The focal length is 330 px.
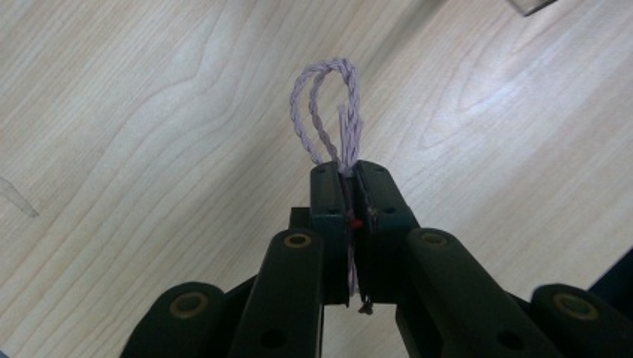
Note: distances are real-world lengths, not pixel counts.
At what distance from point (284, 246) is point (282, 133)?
11.1cm

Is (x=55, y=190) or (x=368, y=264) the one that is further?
(x=55, y=190)

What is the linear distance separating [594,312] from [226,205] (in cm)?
16.0

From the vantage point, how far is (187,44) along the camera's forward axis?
17.1cm

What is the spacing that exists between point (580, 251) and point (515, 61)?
11.1 cm

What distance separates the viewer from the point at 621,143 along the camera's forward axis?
0.173 meters

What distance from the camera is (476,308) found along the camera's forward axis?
0.178ft

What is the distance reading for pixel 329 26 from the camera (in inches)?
6.65

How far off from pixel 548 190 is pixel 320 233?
15.8 cm

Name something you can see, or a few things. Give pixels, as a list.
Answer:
- twisted lilac cord [329,111]

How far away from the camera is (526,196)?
0.580 feet

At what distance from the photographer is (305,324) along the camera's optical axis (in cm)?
5.2

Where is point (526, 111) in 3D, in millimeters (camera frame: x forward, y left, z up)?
(172, -112, 36)

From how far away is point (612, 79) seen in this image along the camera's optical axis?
6.66 inches

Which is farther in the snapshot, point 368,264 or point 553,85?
point 553,85

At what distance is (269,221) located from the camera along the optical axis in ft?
0.596

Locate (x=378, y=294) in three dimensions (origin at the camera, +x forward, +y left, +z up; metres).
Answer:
(0.084, -0.016, -0.030)
